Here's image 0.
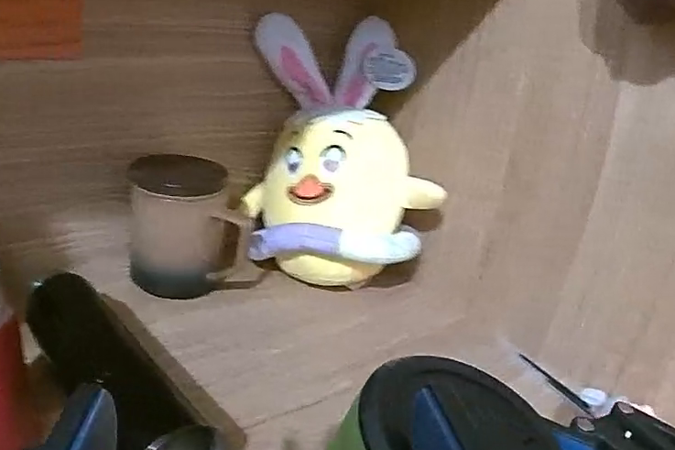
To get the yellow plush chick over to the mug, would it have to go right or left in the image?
Left.

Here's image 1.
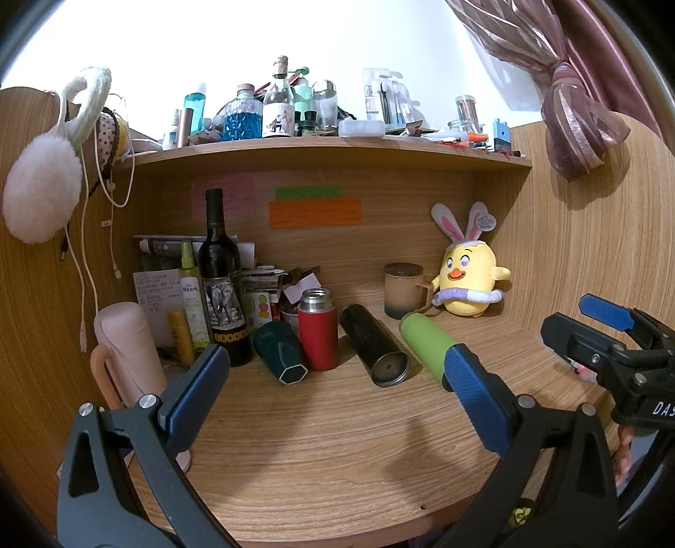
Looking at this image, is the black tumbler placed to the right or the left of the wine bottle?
Right.

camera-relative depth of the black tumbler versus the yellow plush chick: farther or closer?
Closer.

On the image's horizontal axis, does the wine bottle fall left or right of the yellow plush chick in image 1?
Left.

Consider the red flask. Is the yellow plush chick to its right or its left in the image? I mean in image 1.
Right.

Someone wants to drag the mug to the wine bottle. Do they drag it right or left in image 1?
Left.

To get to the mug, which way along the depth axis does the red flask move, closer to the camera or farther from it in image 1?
Farther.

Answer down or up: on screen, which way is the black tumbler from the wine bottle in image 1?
Down.

